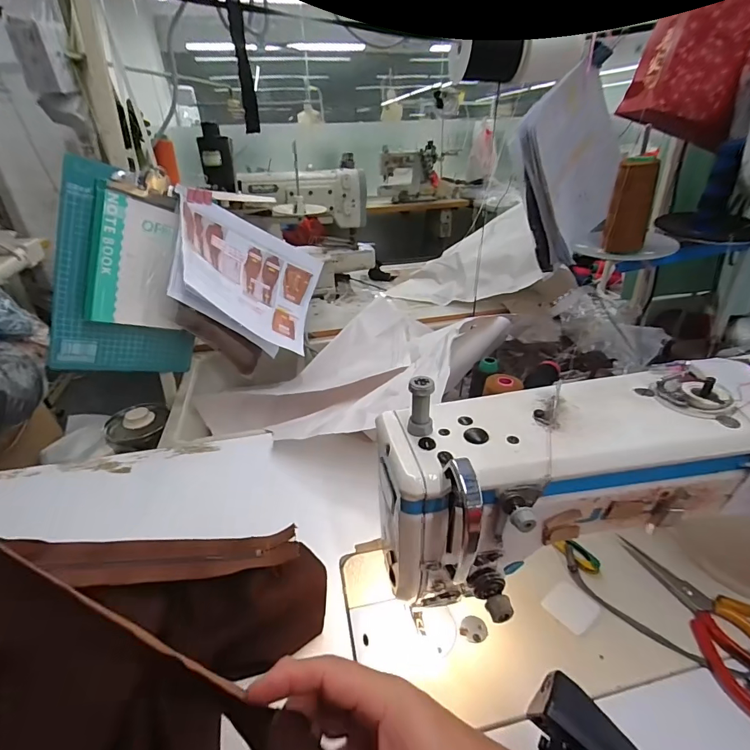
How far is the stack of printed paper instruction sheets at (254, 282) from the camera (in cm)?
73.1
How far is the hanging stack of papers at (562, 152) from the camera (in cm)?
76.1
